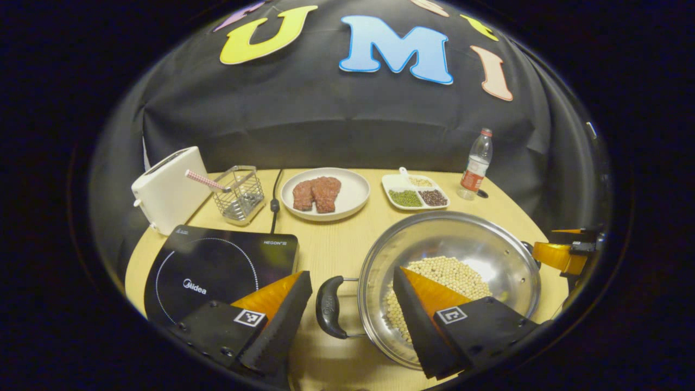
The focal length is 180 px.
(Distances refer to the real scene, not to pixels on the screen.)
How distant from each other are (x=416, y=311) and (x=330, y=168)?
0.44 meters

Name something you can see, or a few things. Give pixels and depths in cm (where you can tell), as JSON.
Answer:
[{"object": "black induction cooktop", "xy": [217, 266]}, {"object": "wire basket", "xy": [239, 190]}, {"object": "white toaster", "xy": [165, 187]}, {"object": "steel pot", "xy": [491, 244], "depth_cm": 20.1}]

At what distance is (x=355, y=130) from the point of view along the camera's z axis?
467 mm

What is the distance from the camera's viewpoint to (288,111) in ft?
1.38

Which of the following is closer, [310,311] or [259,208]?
[310,311]

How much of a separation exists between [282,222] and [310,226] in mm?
63

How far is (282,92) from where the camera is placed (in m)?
0.38

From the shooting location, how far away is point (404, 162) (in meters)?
0.52

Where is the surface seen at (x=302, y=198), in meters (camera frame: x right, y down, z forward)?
(-0.102, 0.000, 0.385)

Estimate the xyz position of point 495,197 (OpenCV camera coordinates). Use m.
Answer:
(0.471, -0.002, 0.406)

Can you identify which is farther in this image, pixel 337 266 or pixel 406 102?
pixel 406 102

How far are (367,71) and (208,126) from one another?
54.0cm

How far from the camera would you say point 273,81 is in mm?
353

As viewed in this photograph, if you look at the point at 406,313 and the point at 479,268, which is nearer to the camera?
the point at 406,313

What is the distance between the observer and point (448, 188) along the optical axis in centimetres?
44.7

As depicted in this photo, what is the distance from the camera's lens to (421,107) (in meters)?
0.42

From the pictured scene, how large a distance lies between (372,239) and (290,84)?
49.4 centimetres

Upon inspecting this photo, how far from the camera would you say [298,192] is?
40.7 centimetres
